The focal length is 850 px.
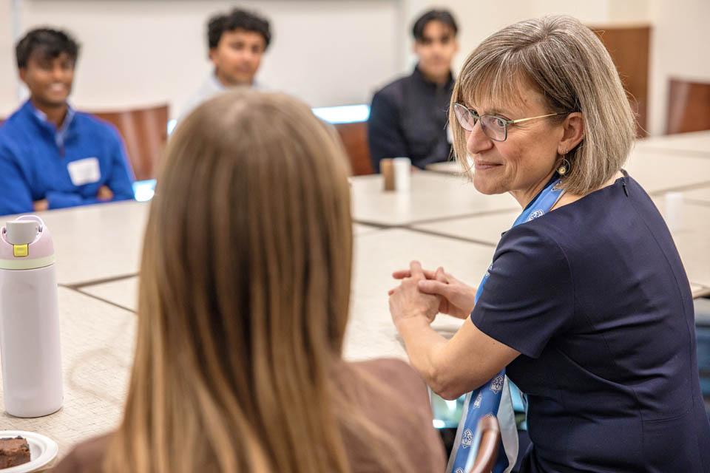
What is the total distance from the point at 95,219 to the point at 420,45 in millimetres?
2021

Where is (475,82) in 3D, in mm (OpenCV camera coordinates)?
(198, -254, 1402)

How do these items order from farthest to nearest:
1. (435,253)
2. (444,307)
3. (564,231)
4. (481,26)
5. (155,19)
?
1. (481,26)
2. (155,19)
3. (435,253)
4. (444,307)
5. (564,231)

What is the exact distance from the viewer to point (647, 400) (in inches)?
49.7

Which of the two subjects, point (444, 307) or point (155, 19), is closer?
point (444, 307)

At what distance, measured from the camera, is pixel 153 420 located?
2.34 feet

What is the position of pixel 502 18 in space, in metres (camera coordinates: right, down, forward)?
(1.04, -1.53, 5.98)

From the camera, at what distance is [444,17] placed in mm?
4184

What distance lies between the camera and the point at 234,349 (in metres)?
0.72

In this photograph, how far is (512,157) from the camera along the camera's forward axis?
1413 mm

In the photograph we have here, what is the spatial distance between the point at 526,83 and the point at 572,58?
0.27 ft

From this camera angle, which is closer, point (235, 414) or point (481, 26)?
point (235, 414)

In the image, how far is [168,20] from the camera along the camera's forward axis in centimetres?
472

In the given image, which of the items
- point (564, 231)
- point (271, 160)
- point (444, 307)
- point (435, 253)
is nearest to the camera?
point (271, 160)

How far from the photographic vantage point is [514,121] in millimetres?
1370

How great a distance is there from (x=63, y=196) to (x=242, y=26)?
1284mm

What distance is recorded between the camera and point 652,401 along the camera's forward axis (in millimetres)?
1265

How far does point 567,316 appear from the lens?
123 cm

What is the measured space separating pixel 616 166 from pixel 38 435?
930 mm

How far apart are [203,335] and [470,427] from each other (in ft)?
2.64

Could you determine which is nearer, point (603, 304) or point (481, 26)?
point (603, 304)

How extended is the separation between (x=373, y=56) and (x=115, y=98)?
1.76m

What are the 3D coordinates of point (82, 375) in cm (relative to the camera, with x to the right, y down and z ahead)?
(-45, 23, 141)
